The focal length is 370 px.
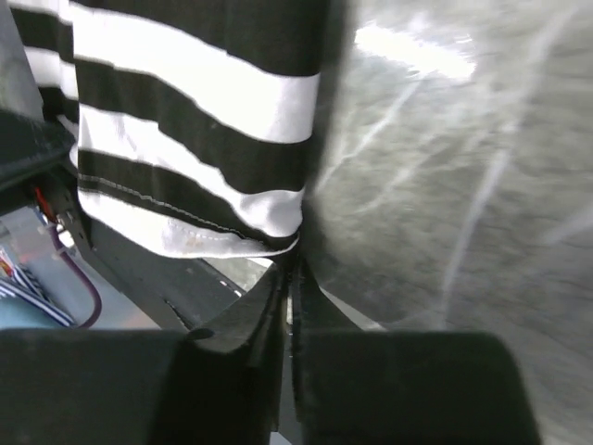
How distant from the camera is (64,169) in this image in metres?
0.264

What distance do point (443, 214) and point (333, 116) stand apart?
0.138ft

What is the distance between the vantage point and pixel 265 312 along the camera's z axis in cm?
8.8

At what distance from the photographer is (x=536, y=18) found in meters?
0.068

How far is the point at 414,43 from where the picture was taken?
83 mm

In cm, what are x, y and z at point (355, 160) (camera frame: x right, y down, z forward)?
(1.5, -1.8, 10.9)

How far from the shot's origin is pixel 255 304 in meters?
0.094

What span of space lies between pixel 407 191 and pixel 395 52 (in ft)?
0.121

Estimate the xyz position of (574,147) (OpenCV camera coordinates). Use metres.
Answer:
(0.056, -0.015, 0.074)

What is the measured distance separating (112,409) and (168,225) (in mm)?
133

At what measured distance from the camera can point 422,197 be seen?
0.101m

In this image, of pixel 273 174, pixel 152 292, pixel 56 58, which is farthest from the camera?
pixel 152 292

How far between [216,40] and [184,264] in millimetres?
149

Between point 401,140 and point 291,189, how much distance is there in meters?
0.038

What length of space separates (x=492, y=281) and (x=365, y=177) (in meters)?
0.046

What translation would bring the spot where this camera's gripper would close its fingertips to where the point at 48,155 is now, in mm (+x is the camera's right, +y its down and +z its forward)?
(-137, -55, 51)

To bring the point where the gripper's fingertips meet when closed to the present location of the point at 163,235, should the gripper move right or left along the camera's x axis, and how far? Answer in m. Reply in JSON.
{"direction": "left", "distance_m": 0.054}

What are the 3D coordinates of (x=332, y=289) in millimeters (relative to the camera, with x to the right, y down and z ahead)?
(11, 28, 147)

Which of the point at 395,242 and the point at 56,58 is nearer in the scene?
the point at 395,242

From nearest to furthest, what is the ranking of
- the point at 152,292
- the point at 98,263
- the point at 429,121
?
the point at 429,121
the point at 152,292
the point at 98,263

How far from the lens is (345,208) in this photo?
0.397 feet

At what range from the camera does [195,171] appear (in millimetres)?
138

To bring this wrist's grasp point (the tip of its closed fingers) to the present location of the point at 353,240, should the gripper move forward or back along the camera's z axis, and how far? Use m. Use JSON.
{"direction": "back", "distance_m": 0.023}

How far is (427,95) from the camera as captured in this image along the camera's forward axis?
3.42 inches

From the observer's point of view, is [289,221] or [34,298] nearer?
[289,221]

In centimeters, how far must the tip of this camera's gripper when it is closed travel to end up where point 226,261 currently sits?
5.5
